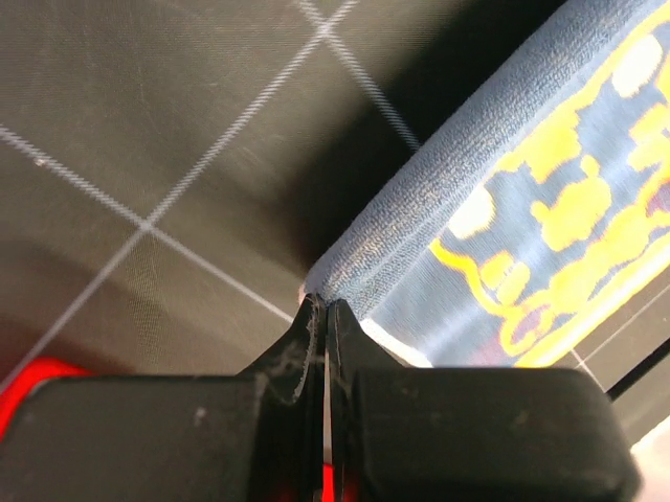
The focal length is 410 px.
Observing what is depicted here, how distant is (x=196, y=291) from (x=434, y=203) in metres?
0.11

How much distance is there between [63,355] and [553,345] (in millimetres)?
277

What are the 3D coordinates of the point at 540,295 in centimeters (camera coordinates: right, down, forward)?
(12.2, 2.5, 24.4)

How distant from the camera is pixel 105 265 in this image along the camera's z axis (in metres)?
0.17

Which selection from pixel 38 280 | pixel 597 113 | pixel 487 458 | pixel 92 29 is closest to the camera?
pixel 487 458

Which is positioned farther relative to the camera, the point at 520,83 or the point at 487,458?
the point at 520,83

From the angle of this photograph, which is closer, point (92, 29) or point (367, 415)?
point (367, 415)

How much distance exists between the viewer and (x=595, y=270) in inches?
9.74

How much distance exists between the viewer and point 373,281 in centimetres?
15.6

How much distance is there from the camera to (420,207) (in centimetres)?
15.4

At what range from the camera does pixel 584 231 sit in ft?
0.76

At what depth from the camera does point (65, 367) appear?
0.590 ft

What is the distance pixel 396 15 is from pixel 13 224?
16.6cm

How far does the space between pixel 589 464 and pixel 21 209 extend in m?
0.18

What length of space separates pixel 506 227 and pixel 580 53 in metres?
0.09

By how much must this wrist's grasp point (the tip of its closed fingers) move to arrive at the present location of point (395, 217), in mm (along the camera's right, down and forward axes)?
(25, -32, 4)

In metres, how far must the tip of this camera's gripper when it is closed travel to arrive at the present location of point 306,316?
0.03

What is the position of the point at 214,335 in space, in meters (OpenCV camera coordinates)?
(-0.060, 0.041, 0.203)

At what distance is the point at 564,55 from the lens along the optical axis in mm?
151

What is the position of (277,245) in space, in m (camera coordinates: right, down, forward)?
(-0.027, -0.004, 0.192)

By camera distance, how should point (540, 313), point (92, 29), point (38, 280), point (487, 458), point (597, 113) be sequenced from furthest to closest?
point (540, 313), point (597, 113), point (38, 280), point (92, 29), point (487, 458)

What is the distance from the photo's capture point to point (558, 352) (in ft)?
0.88

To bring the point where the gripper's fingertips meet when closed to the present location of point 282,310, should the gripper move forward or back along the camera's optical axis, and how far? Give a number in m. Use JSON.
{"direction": "forward", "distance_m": 0.060}

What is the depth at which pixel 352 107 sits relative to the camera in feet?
0.56

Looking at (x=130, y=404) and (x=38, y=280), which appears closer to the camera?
(x=130, y=404)

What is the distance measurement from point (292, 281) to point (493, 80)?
0.12 m

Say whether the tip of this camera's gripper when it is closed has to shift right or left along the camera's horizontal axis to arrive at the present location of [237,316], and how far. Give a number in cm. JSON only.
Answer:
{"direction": "left", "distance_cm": 4.5}
